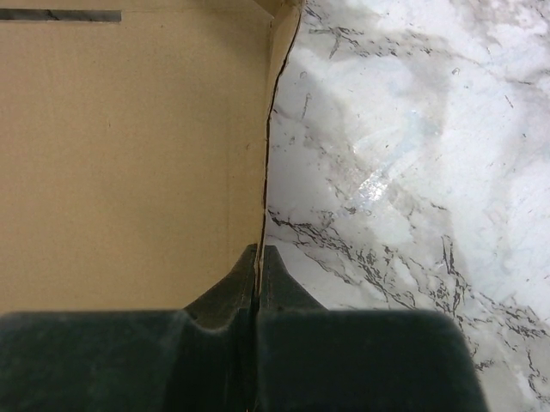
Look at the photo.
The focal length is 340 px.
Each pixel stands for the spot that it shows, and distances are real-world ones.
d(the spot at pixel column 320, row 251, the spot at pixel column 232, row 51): 105 mm
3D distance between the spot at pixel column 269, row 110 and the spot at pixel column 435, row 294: 127 mm
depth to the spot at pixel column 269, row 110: 158 mm
